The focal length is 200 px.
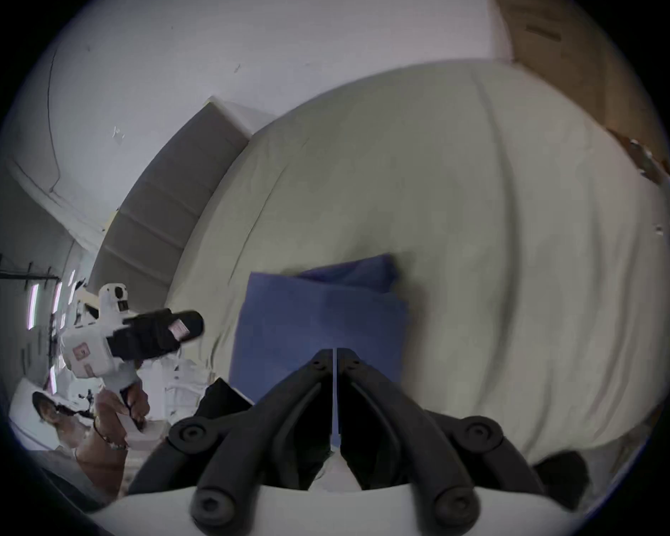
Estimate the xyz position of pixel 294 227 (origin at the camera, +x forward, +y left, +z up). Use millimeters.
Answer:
(365, 74, 75)

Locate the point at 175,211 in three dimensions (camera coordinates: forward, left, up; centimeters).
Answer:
(65.6, 67.2, 23.9)

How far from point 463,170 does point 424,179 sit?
0.065 m

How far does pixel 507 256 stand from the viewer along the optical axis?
0.171 meters

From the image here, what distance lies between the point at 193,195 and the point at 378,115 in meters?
0.799

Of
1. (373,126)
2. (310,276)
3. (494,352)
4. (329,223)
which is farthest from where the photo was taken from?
(373,126)

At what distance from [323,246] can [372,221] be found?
84mm

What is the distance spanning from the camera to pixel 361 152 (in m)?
0.373

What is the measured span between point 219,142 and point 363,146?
83.5 cm

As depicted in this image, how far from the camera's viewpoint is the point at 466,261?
196 mm

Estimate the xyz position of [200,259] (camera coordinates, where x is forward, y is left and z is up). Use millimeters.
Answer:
(558, 433, 28)

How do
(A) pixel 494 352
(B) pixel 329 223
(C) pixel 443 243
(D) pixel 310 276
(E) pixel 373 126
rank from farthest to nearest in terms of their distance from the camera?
(E) pixel 373 126 > (B) pixel 329 223 > (D) pixel 310 276 > (C) pixel 443 243 > (A) pixel 494 352

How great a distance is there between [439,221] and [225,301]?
42.2cm

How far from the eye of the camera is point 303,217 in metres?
0.367

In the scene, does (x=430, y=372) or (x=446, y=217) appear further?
(x=446, y=217)

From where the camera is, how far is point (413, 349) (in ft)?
0.619

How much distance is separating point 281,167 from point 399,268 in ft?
1.537

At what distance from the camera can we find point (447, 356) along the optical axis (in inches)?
6.62

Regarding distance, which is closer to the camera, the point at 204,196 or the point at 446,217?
the point at 446,217

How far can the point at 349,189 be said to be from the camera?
0.338 metres

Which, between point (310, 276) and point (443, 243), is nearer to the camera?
point (443, 243)

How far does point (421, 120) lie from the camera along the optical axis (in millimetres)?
334

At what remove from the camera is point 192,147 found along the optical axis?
667mm
